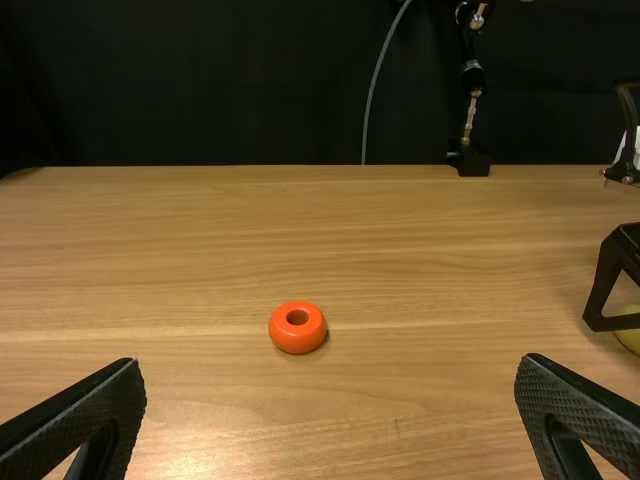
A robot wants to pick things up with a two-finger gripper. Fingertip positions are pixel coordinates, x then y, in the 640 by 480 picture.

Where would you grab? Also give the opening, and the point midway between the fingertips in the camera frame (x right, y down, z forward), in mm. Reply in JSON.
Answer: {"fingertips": [[255, 335], [338, 332]], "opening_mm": 63, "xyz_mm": [-20, 73, 299]}

